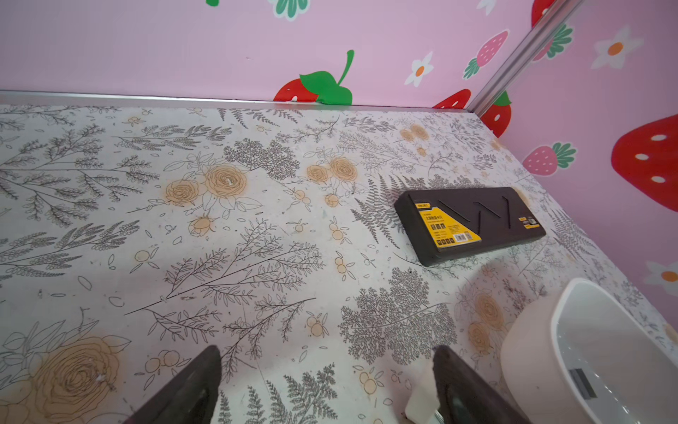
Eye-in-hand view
**Question:** Farther one, the spot at (571, 271) or the spot at (393, 393)? Format: JSON
**Answer:** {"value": "spot at (571, 271)"}

**Question:** Farther one, the spot at (535, 298) or the spot at (164, 185)? Format: JSON
**Answer:** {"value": "spot at (535, 298)"}

**Question:** Need depth of the spot at (528, 237) from the camera. Measure in cm. Format: JSON
**Answer:** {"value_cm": 34.4}

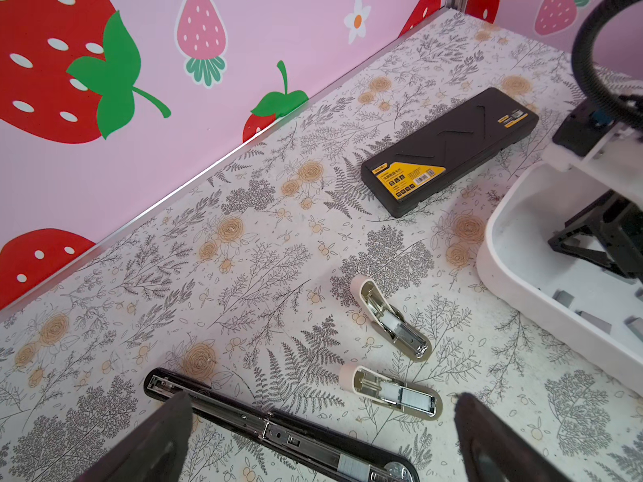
**Question:** Farther one, the spot at (283, 464) or the spot at (211, 207)? Format: JSON
**Answer:** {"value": "spot at (211, 207)"}

**Question:** Farther one, the spot at (545, 288) or the spot at (143, 74)? Format: JSON
**Answer:** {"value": "spot at (143, 74)"}

**Question:** Need depth of the spot at (19, 163) from the camera. Measure in cm. Format: JSON
**Answer:** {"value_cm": 33.3}

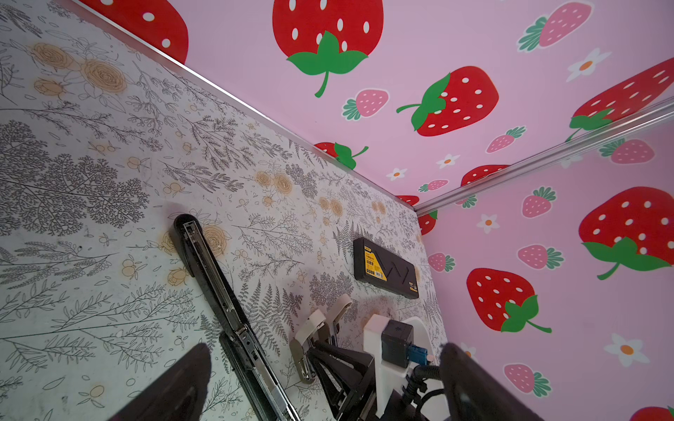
**Question:** Farther one, the spot at (407, 127) or the spot at (503, 391)? Format: JSON
**Answer:** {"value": "spot at (407, 127)"}

**Question:** Farther one, the spot at (460, 199) or the spot at (147, 307)? Format: JSON
**Answer:** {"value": "spot at (460, 199)"}

**Question:** Need depth of the spot at (247, 350) from the camera. Measure in cm. Format: JSON
**Answer:** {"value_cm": 27.5}

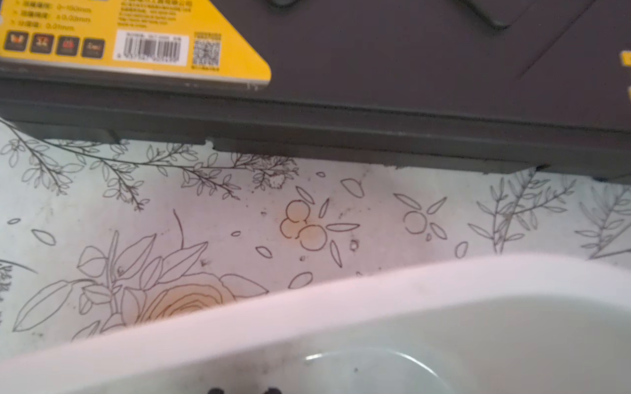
**Question:** Farther one, the spot at (51, 48) or the spot at (547, 111)? Format: JSON
**Answer:** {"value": "spot at (547, 111)"}

**Question:** Need depth of the spot at (7, 319) from the camera. Measure in cm. Format: JSON
**Answer:** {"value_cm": 8.4}

